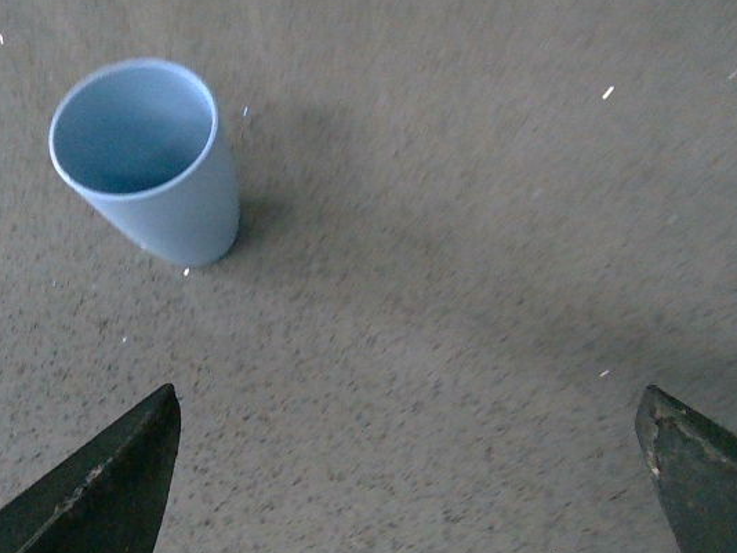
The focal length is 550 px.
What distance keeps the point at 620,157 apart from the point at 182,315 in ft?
0.98

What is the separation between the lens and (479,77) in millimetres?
397

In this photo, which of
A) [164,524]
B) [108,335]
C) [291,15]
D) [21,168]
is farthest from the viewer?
[291,15]

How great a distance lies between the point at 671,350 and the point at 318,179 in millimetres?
235

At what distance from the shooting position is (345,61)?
402 millimetres

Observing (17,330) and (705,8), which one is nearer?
(17,330)

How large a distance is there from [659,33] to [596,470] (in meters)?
0.32

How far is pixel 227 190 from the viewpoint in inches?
10.92

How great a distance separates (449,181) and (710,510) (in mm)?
294

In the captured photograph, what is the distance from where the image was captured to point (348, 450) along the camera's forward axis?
29.2 cm

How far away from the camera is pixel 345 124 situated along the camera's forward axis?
379mm

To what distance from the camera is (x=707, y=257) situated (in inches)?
13.40

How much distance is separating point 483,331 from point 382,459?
0.09m

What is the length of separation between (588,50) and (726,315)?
8.30 inches

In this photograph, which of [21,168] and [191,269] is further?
[21,168]

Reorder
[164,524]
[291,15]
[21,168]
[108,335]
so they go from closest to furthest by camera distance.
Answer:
[164,524] → [108,335] → [21,168] → [291,15]

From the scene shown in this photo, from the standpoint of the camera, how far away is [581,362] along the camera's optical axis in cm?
31.3

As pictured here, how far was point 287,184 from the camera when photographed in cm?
35.8

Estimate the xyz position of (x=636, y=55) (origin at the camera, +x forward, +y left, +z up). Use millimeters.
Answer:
(407, -195, 160)

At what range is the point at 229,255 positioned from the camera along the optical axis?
13.27 inches

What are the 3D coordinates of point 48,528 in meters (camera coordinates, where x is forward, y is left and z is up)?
(0.063, 0.038, -0.030)

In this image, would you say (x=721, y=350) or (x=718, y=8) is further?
(x=718, y=8)

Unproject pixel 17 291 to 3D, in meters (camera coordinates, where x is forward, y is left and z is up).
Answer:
(0.325, 0.213, -0.009)
